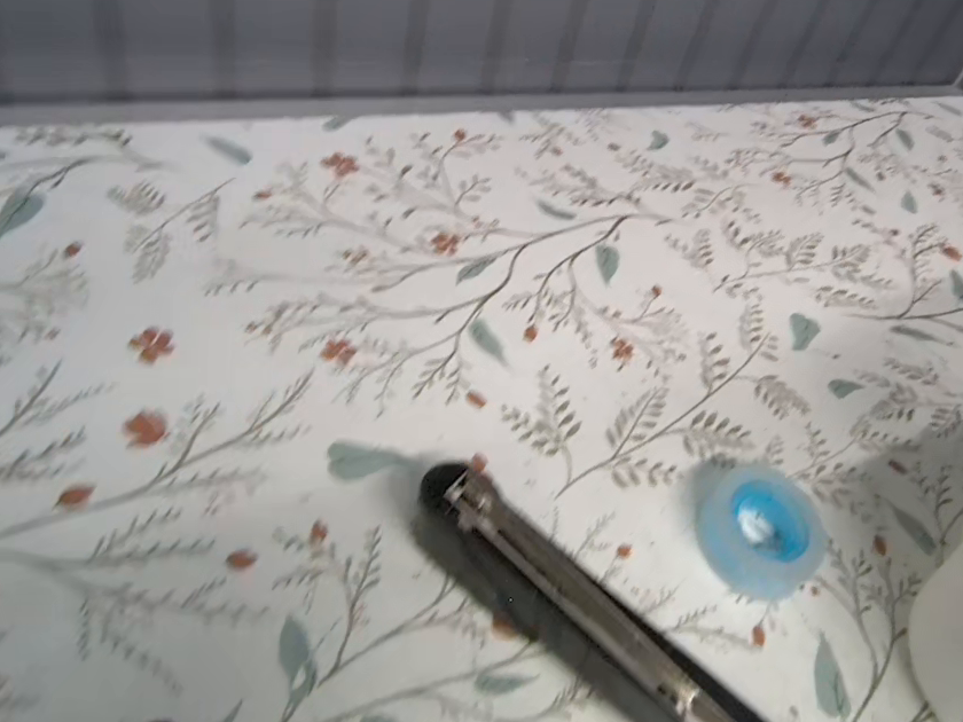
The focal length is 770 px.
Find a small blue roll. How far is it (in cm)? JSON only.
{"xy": [760, 530], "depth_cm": 34.1}
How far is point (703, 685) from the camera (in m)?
0.26
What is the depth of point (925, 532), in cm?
37.1
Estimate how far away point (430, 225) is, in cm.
41.5
